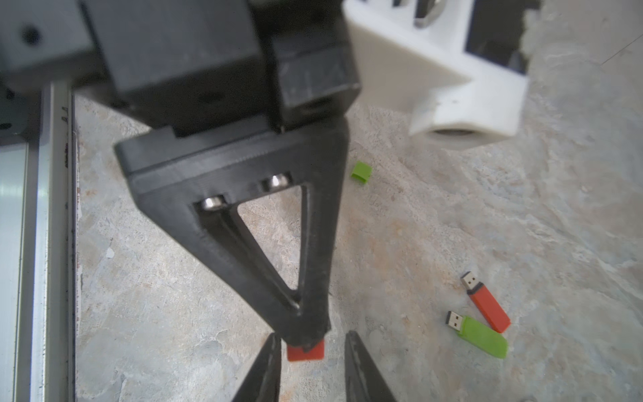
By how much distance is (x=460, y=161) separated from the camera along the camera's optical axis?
0.881ft

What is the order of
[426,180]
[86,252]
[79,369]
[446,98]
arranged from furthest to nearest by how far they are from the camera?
[426,180]
[86,252]
[79,369]
[446,98]

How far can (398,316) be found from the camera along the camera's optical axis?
0.675ft

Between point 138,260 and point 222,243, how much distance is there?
6.66 inches

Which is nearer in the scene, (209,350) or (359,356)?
(359,356)

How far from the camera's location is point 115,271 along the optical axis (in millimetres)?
188

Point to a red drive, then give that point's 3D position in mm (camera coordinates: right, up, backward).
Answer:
[487,302], at (165, -79, -212)

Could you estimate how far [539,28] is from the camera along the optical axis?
36.2 cm

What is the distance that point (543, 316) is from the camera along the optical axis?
0.224m

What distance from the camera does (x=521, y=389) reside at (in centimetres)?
20.1

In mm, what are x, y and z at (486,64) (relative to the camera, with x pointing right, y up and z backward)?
(46, 37, -60)

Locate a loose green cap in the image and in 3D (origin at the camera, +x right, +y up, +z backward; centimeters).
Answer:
(361, 172), at (5.2, 3.9, -23.7)

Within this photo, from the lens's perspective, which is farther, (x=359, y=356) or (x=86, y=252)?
(x=86, y=252)

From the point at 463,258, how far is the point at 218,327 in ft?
0.791

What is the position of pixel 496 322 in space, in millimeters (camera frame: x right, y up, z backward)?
(171, -95, -208)

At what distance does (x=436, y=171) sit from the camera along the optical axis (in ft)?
0.854

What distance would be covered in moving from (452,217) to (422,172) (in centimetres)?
5.6

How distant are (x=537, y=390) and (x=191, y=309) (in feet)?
1.021

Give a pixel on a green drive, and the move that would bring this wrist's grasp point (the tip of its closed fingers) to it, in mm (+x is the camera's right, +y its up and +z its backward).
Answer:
(482, 335), offset (152, -52, -107)

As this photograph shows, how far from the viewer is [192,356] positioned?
6.95 inches
